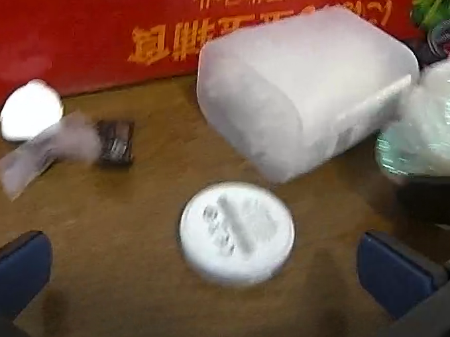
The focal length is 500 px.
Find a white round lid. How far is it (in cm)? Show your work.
Position in the image: (234, 230)
Opposite edges: (179, 233), (293, 233)
Span in pixels = 293 - 179 = 114 px
True span: about 4.1 cm
Depth = focal length * true span / span in pixels = 500 * 4.1 / 114 = 18.0 cm
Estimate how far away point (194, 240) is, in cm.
16.7
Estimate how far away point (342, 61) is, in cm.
20.5
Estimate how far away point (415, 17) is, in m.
0.286
